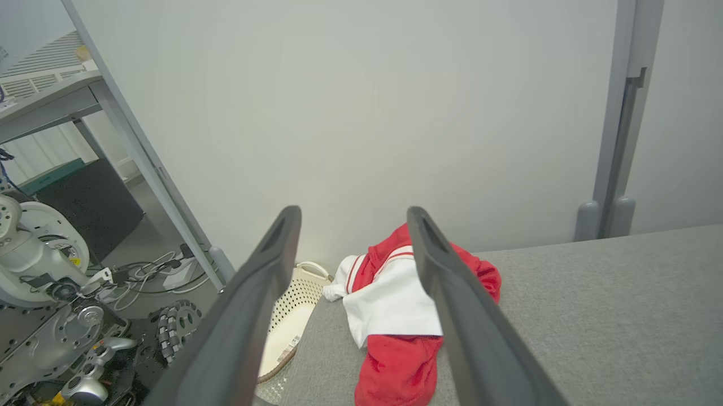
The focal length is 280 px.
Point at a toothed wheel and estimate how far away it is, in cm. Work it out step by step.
Location: (179, 319)
Edge pixels: (161, 345), (190, 302)
Size in pixels = √((190 - 161)² + (345 - 302)²) = 52 px
True size ≈ 13.3 cm
Distance = focal length × true size / size in pixels = 280 × 13.3 / 52 = 71.6 cm
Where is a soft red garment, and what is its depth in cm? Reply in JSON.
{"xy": [397, 374], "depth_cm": 23.8}
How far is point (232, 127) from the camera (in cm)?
62.0
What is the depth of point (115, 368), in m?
0.629
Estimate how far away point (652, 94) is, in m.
0.464
